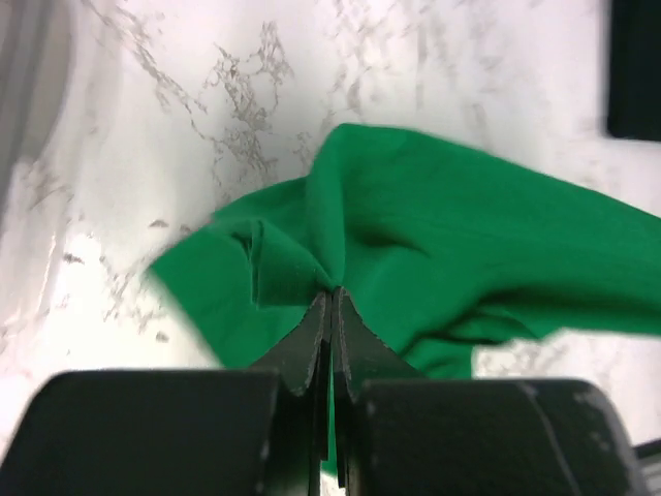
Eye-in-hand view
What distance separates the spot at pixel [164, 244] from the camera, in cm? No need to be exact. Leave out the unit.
32
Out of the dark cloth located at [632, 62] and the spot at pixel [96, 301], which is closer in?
spot at pixel [96, 301]
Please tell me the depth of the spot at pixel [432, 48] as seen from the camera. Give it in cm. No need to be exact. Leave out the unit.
40
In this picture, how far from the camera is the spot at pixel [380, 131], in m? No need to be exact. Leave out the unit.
0.31
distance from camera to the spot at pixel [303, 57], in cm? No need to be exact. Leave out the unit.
35
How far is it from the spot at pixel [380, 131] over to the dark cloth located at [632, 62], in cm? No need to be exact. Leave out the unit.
41
